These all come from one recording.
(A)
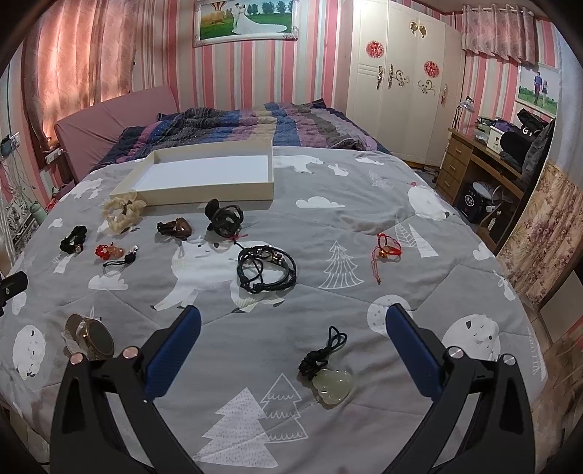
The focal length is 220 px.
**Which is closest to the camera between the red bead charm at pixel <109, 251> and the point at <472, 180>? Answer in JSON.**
{"value": "red bead charm at pixel <109, 251>"}

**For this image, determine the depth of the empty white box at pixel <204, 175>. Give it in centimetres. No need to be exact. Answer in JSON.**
{"value_cm": 45}

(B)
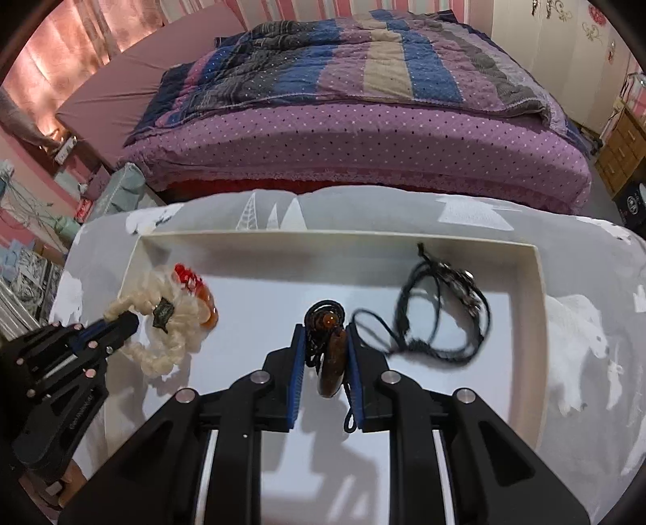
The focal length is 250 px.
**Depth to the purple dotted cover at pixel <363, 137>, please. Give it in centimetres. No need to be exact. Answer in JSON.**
{"value_cm": 69}

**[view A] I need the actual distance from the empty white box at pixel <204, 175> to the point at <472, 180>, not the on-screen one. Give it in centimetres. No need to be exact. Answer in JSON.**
{"value_cm": 244}

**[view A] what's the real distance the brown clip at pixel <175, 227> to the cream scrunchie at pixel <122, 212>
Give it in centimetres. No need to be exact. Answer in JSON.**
{"value_cm": 13}

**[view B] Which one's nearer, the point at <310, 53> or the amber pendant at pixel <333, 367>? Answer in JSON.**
{"value": "amber pendant at pixel <333, 367>"}

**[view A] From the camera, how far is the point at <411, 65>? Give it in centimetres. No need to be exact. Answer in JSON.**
{"value_cm": 173}

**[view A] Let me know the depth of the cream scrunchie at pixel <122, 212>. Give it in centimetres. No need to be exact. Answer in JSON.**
{"value_cm": 31}

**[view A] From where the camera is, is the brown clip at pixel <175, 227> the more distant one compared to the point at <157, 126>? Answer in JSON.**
{"value": false}

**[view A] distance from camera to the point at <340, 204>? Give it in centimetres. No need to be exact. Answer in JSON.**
{"value_cm": 38}

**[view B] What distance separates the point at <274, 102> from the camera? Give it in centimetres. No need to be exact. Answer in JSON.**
{"value_cm": 74}

